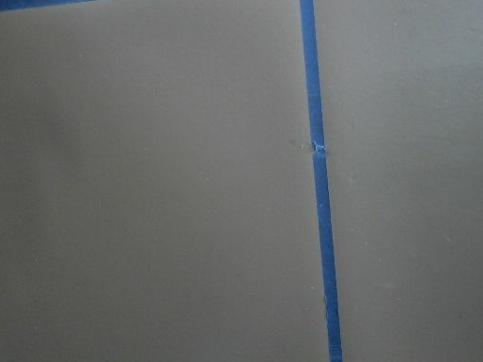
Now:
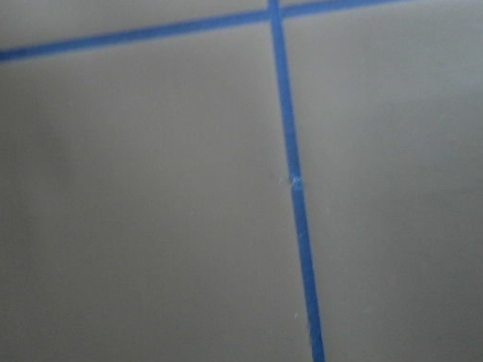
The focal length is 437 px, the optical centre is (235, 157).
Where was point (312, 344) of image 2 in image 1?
[328, 318]
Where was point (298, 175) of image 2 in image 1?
[321, 142]
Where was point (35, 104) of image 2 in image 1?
[41, 57]
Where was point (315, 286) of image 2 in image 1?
[333, 258]
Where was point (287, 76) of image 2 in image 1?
[314, 36]
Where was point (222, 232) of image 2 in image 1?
[238, 200]
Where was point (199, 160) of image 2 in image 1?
[217, 123]
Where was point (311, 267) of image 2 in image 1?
[330, 239]
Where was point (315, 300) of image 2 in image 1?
[333, 273]
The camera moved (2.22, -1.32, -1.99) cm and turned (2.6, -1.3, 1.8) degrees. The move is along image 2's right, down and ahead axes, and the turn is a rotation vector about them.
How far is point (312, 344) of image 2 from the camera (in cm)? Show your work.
Same point in image 1: (328, 318)
Lens distortion: small
Corrected for the turn = (328, 318) rotated by (-2.6, 1.3, -1.8) degrees = (346, 339)
Shift in x = 346 - 312 = 34 px
Pixels from centre = 346 - 235 = 111 px
Depth = (focal length * move right - pixels from centre * move ahead) / shift = (437 * 2.22 - 111 * (-1.99)) / 34 = (970.14 - (-220.89)) / 34 = 1191.03 / 34 = 35.0 cm
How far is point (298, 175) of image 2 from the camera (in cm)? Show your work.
Same point in image 1: (321, 142)
Lens distortion: small
Corrected for the turn = (321, 142) rotated by (-2.6, 1.3, -1.8) degrees = (331, 159)
Shift in x = 331 - 298 = 33 px
Pixels from centre = 331 - 235 = 96 px
Depth = (focal length * move right - pixels from centre * move ahead) / shift = (437 * 2.22 - 96 * (-1.99)) / 33 = (970.14 - (-191.04)) / 33 = 1161.18 / 33 = 35.2 cm
